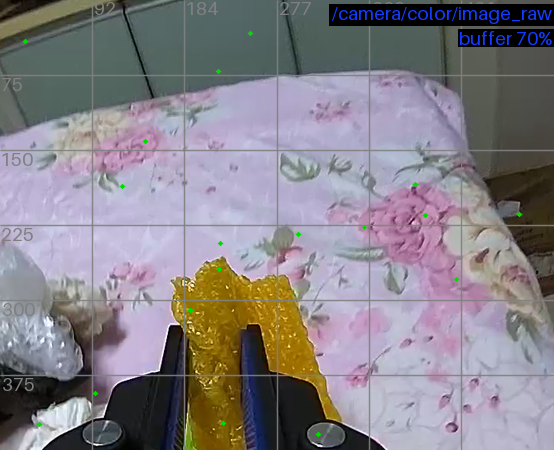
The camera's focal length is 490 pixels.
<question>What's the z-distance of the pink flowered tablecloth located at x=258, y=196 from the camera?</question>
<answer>374 millimeters</answer>
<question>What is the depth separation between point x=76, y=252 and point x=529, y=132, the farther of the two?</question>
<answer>601 millimeters</answer>
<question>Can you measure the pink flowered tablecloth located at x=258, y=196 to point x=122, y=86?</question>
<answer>884 millimeters</answer>
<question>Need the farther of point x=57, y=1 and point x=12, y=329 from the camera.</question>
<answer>Point x=57, y=1</answer>
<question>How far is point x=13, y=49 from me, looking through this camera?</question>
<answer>1021 millimeters</answer>
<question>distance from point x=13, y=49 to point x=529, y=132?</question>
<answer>1235 millimeters</answer>
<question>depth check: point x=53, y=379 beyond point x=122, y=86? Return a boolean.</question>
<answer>False</answer>
